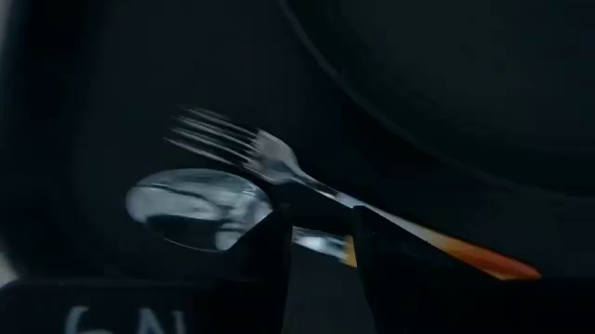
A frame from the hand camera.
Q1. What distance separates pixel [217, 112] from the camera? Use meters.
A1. approx. 0.144 m

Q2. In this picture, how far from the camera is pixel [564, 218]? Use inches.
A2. approx. 5.0 in

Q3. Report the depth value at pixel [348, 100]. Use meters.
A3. approx. 0.134 m

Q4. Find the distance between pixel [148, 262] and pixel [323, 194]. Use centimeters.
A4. approx. 10.3 cm

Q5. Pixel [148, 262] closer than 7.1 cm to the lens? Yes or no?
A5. no

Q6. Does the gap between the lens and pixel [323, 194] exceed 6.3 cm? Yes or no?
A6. yes

